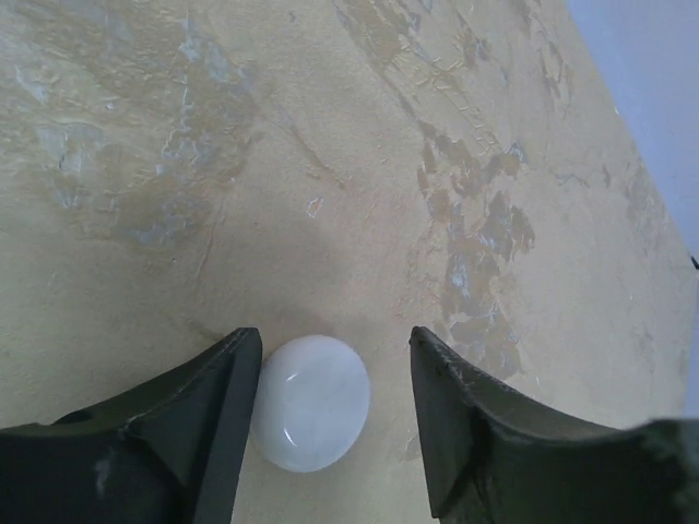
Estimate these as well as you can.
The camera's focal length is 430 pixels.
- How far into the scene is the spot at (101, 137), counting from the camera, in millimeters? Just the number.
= 122
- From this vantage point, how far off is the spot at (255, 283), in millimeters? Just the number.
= 155
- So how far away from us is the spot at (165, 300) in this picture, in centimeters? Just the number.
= 13.5
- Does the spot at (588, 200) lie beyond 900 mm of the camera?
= no
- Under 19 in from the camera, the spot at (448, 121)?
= yes
